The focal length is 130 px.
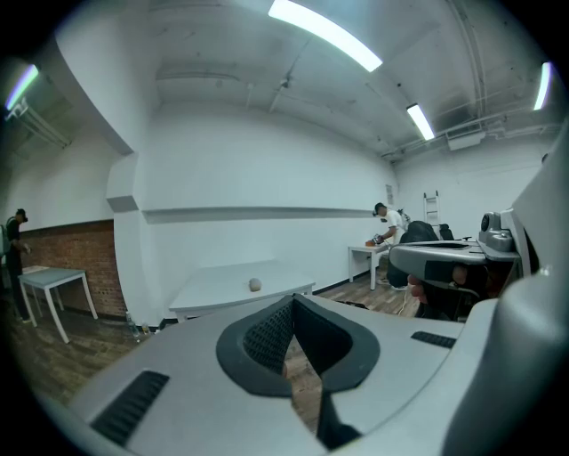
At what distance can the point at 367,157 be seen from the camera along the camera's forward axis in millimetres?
2998

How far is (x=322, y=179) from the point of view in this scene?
7.473ft

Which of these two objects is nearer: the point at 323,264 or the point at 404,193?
the point at 323,264

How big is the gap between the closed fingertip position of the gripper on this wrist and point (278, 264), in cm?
161.8

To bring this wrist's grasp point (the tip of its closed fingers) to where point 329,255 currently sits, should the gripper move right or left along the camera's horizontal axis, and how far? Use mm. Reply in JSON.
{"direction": "right", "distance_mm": 762}

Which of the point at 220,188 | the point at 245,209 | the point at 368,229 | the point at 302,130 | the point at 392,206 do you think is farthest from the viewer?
the point at 392,206

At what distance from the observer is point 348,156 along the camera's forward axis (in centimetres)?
263.2

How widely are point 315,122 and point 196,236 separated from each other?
9.438 ft

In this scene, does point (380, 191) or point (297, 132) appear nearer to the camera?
point (297, 132)

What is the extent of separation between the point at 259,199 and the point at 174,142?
1.423 meters

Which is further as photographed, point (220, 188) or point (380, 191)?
point (380, 191)

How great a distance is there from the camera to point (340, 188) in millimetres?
2476

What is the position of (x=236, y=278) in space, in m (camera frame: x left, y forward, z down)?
(0.506, 1.221, 0.479)

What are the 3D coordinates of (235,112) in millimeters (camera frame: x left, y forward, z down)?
(829, 1613, -1799)

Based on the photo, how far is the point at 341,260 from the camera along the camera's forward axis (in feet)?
8.633

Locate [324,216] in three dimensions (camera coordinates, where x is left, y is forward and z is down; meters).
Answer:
(-0.650, 2.437, -0.227)

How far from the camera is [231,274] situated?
52.58 inches

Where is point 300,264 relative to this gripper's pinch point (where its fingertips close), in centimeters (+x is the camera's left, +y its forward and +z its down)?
(-17.9, 209.7, 53.2)

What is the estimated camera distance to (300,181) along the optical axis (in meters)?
2.076

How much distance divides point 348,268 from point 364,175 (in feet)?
7.344

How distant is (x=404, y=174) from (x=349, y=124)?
2.930m

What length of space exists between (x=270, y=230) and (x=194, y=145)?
1.610 m

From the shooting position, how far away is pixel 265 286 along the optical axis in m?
1.026

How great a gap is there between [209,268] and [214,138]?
1.764 metres

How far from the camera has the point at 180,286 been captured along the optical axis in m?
1.447

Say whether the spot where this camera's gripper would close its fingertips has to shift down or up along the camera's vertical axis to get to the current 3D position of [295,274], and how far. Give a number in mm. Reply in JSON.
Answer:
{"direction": "down", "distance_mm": 382}

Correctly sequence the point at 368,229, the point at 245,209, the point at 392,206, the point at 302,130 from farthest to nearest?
the point at 392,206
the point at 368,229
the point at 302,130
the point at 245,209
